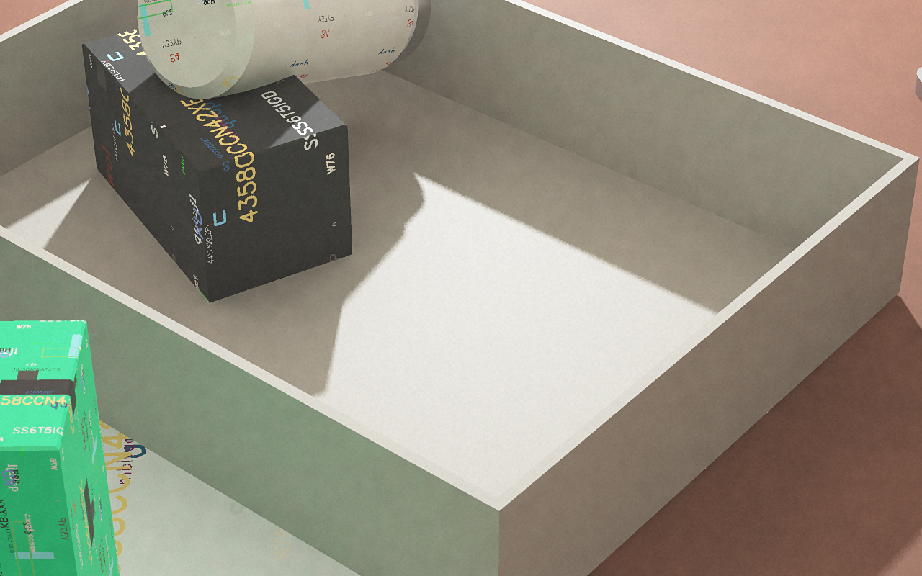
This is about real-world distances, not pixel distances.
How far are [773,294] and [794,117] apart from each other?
130 mm

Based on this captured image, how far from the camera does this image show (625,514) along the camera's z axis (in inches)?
34.03

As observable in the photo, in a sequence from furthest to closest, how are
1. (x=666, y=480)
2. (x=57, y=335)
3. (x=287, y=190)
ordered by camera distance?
(x=287, y=190), (x=666, y=480), (x=57, y=335)

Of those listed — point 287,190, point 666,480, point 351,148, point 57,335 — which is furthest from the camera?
point 351,148

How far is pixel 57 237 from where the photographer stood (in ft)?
3.411

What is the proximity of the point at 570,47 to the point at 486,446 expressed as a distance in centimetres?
24.2

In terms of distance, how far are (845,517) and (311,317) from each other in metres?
0.260

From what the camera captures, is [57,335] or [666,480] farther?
[666,480]

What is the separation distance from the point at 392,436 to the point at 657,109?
231 mm

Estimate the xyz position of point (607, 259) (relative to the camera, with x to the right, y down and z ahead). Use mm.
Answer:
(69, -13, 1025)

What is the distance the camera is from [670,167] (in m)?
1.059

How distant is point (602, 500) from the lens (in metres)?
0.842

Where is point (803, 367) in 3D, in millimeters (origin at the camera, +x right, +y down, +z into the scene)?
(151, 35, 952)

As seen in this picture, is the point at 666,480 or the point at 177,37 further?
the point at 177,37

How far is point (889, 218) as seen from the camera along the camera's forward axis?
37.95 inches

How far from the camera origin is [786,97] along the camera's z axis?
1150 millimetres

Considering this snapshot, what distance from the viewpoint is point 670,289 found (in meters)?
1.006

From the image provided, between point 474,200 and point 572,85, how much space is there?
0.251 feet

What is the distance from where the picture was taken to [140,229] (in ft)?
3.428

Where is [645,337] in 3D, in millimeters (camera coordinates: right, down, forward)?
(83, 22, 977)

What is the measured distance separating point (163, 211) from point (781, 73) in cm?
35.9

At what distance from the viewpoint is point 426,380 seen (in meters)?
0.952
